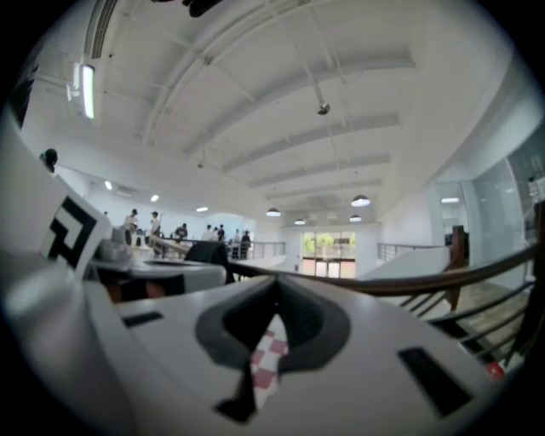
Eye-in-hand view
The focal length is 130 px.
1. Tell me the distance from the viewpoint to the spot at (238, 266). I need it in m. Digits only.
0.77
2. i need the depth for the spot at (321, 190)
I need it in m. Digits only.
4.76
3. Out of the spot at (353, 180) and the spot at (180, 170), which one is the farther away?
spot at (353, 180)
4. Where along the depth axis is the spot at (210, 117), counting from the camera? I need it in m. Digits only.
2.16
